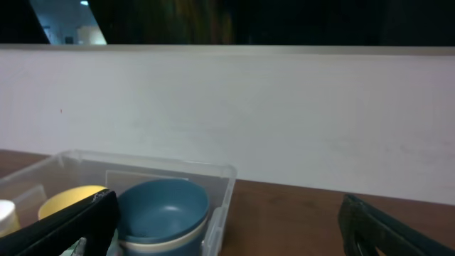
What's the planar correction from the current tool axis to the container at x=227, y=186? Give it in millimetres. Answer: Move the gripper 1 mm to the right and 192 mm down.
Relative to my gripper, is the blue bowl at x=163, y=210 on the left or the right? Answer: Left, that's it.
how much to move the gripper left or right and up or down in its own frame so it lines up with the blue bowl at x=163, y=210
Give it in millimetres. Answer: Aligning the claw with the blue bowl at x=163, y=210 in the end effector's frame takes 124 mm to the left and 265 mm down.
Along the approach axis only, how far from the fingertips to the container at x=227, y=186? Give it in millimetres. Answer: 253 mm or so.
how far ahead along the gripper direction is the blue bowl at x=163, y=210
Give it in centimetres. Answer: About 27.0 cm along the axis.
